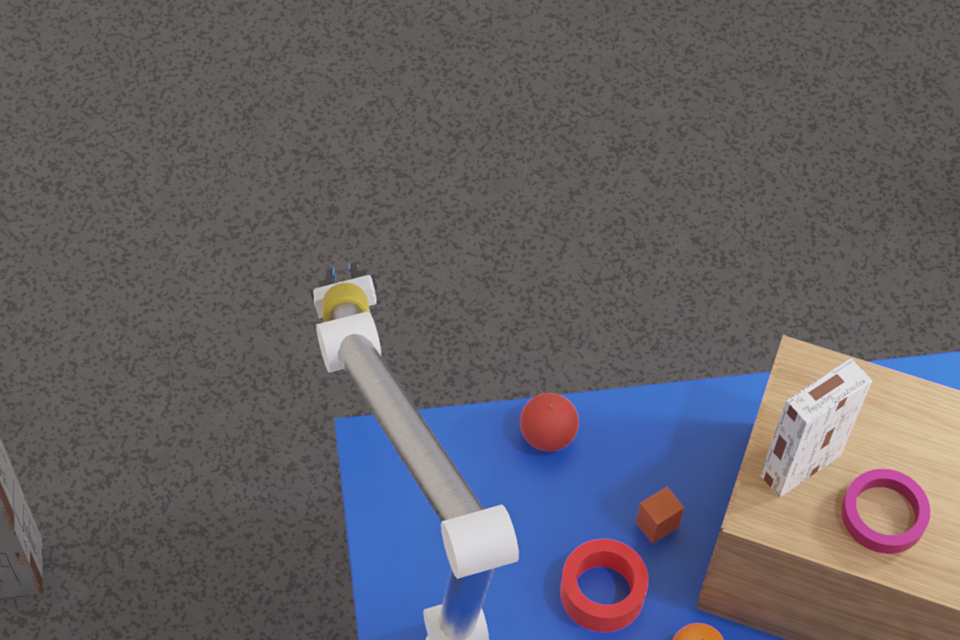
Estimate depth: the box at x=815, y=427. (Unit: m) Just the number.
2.1

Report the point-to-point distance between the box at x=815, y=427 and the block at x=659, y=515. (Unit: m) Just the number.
0.4

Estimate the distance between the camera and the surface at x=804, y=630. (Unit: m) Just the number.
2.3

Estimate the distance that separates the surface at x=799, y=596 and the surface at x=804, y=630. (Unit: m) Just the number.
0.1

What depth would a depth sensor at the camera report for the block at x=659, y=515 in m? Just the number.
2.4

